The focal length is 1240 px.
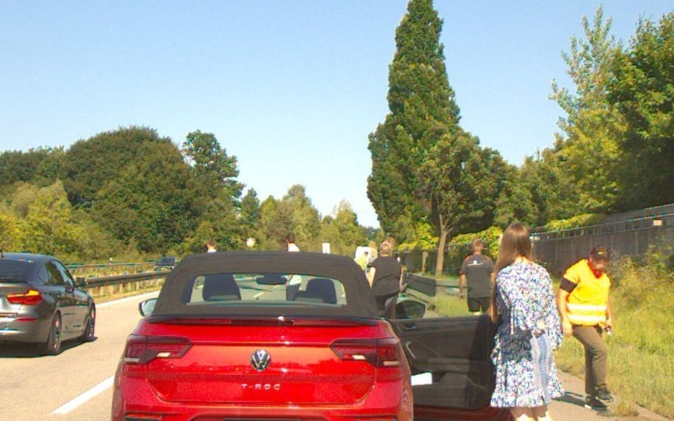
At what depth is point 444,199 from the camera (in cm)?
5535

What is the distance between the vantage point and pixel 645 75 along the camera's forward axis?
3076 cm

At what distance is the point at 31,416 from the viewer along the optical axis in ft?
38.2

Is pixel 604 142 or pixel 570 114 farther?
pixel 570 114

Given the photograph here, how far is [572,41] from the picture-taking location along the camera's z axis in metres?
44.0

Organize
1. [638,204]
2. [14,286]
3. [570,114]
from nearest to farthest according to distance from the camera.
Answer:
[14,286], [638,204], [570,114]

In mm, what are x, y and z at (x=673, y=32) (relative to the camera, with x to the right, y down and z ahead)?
(8070, -4058, 30097)

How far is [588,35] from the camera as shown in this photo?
43.9 metres

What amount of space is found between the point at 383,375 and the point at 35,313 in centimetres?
1184

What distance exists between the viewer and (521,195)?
171 feet

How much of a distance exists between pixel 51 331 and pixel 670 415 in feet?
30.6

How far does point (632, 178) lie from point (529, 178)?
56.7 feet

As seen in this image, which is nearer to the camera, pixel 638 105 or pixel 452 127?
pixel 638 105

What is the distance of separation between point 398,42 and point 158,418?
59970mm

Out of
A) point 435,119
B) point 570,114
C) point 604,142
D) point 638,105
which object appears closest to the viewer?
point 638,105

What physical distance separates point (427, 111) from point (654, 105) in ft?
107

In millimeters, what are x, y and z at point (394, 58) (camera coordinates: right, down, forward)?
(3037, -7609, 65848)

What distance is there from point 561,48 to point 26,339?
30.0 meters

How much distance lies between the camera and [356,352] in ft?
22.5

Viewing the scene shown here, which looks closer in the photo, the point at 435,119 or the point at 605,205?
the point at 605,205

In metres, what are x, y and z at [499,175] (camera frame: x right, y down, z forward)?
(6.90, -1.43, 53.04)

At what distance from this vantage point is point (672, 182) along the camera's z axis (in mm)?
33052

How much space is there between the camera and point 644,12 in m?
30.7
